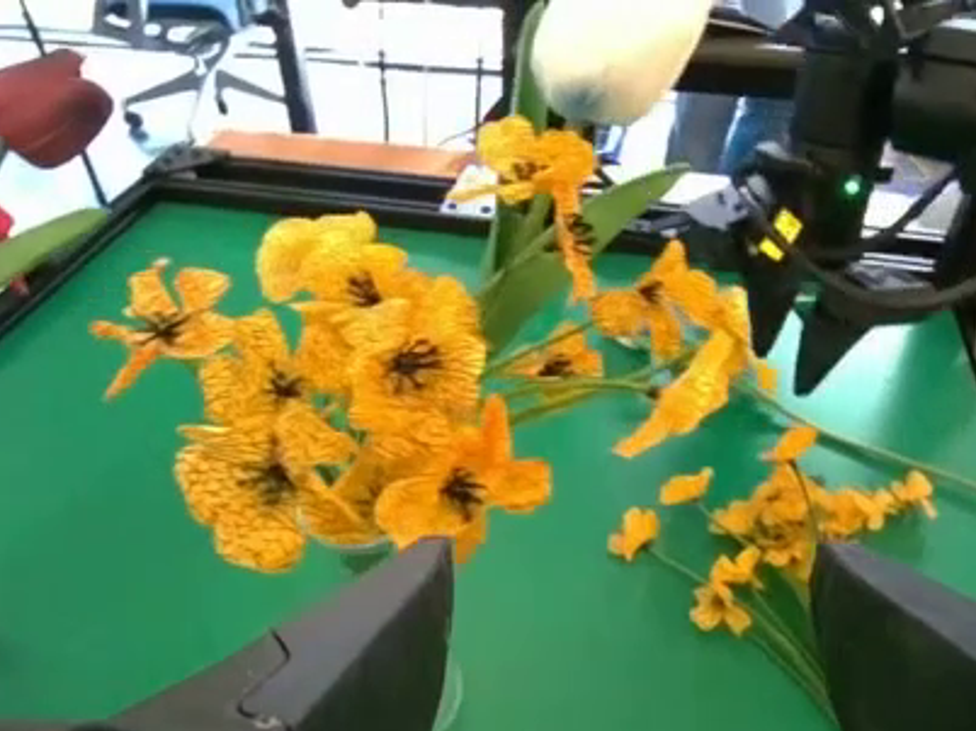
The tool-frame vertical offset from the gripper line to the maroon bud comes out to 7.5 centimeters up.
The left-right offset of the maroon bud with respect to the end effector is 20.0 centimeters to the left.
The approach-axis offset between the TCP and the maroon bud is 22.6 centimeters.
